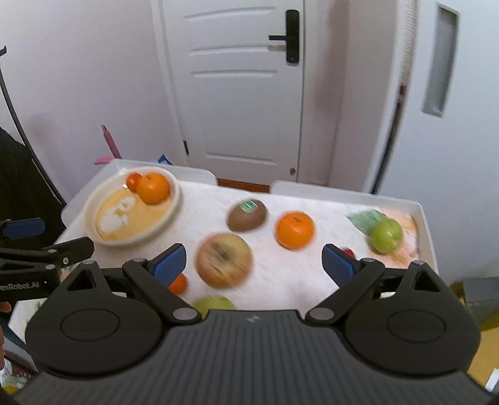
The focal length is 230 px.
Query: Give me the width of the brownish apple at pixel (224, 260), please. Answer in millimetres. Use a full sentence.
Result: The breadth of the brownish apple at pixel (224, 260) is about 70 millimetres.
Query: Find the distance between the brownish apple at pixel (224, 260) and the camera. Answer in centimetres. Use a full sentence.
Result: The brownish apple at pixel (224, 260) appears at a camera distance of 25.9 centimetres.
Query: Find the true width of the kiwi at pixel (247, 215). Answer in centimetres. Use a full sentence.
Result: To grasp the kiwi at pixel (247, 215), the gripper must open about 4.6 centimetres.
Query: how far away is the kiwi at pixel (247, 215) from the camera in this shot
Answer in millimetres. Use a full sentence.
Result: The distance between the lens and the kiwi at pixel (247, 215) is 342 millimetres.
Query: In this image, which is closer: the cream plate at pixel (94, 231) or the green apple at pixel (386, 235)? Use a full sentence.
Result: The nearer to the camera, of the cream plate at pixel (94, 231) and the green apple at pixel (386, 235), is the green apple.
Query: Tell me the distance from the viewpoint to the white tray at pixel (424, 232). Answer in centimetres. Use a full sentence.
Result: The white tray at pixel (424, 232) appears at a camera distance of 29.1 centimetres.
